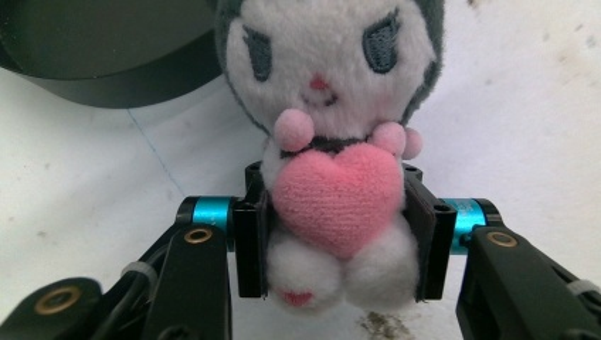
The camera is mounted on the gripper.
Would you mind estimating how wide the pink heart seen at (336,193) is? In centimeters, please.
approximately 2.6 centimeters
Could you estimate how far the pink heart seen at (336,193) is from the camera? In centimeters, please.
approximately 6.1 centimeters
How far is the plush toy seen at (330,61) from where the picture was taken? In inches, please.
approximately 2.3 inches
